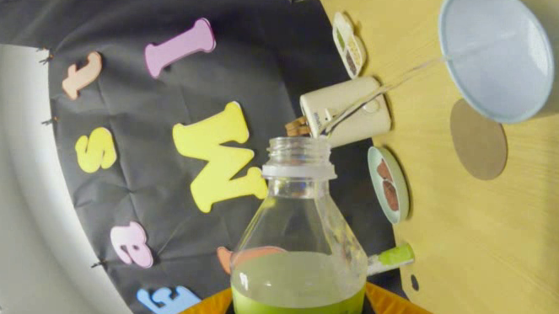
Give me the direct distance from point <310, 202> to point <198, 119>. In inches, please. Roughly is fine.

34

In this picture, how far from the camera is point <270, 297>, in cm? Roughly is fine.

9

